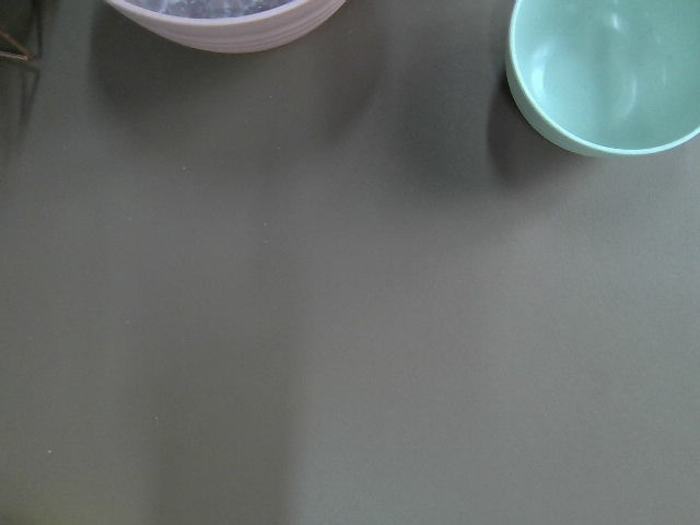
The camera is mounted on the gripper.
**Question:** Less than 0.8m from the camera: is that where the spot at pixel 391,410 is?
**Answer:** yep

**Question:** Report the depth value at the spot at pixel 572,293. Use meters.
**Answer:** 0.336m

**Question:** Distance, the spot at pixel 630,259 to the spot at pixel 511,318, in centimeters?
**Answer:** 9.0cm

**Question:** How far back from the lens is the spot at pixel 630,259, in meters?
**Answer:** 0.338m

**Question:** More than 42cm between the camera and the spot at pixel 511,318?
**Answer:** nope

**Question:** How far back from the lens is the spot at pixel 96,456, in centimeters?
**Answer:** 32.5cm

